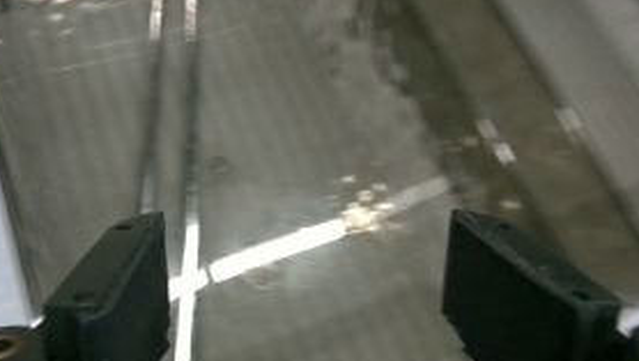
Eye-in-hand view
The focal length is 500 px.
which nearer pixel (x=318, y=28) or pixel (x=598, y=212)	pixel (x=598, y=212)
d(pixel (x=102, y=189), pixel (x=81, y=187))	9 mm
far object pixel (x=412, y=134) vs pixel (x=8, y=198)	pixel (x=412, y=134)
